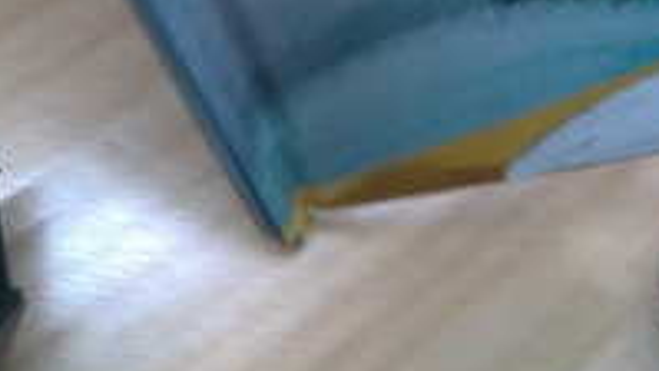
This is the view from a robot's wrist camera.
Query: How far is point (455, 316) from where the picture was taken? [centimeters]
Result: 10.3
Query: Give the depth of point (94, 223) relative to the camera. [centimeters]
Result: 9.9
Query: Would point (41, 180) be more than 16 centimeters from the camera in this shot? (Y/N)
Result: N
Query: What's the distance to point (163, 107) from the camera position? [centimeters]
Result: 10.6
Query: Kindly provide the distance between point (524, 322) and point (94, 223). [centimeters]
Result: 6.2
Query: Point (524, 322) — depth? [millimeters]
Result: 104
